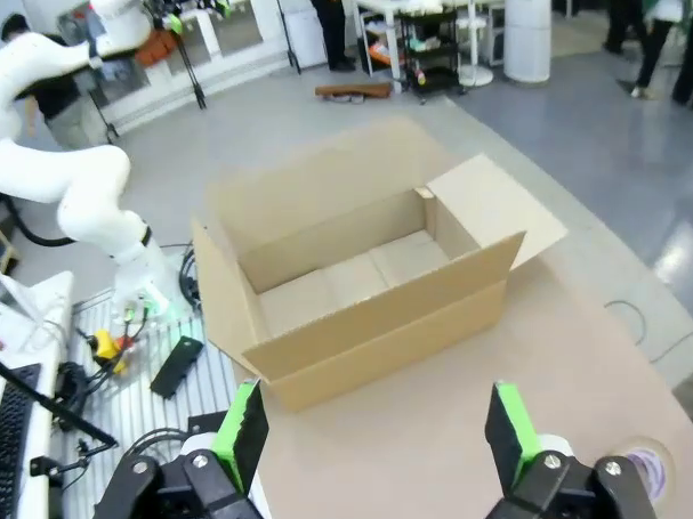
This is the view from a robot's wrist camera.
Tell me how far into the scene the spot at x=99, y=217 sits, measured from the camera. I need it in feet. Digits only.
Answer: 2.3
If you stretched a string from the spot at x=476, y=97 straight to the box at x=354, y=286, how long would it be (feet)? Digits only.
Answer: 8.9
is the spot at x=305, y=18 nearer to camera compared to the box at x=354, y=286
Answer: no
How far away from the viewer does the spot at x=233, y=327 sit (feet)? Digits only.
Answer: 1.7
Camera-to-spot at x=476, y=97 range (feet)? Digits only.
Answer: 9.5
Which sits further from the lens, the spot at x=147, y=63 or the spot at x=665, y=244?
Answer: spot at x=147, y=63
Checking: how far is the spot at x=587, y=298 from my camera right now (feet)? Digits only.
Answer: 2.0
Measure how far the spot at x=233, y=327 and the spot at x=587, y=298 are from each other. I need it in feet. Digits only.
Answer: 1.8
